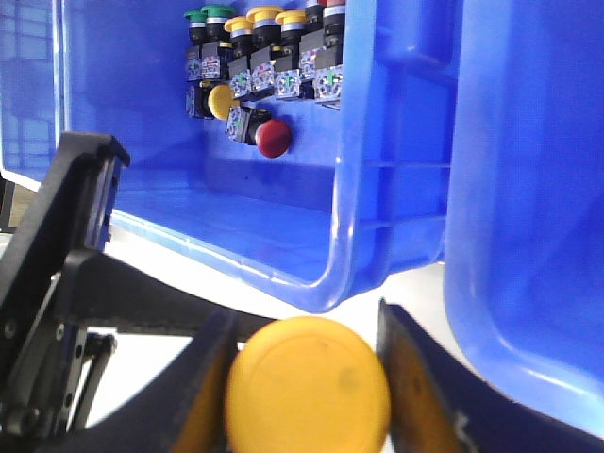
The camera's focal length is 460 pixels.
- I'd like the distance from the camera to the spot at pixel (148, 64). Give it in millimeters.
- The range from the camera to the spot at pixel (148, 64) is 494 mm.
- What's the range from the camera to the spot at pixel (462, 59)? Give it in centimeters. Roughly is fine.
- The spot at pixel (462, 59) sits 15 cm from the camera.
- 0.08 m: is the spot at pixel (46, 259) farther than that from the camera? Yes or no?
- yes
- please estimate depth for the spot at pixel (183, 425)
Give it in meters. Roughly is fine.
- In this image, the depth of the spot at pixel (183, 425) is roughly 0.07 m.
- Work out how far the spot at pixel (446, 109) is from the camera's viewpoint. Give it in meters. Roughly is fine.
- The spot at pixel (446, 109) sits 0.22 m from the camera.
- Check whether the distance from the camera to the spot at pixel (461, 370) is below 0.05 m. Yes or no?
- no
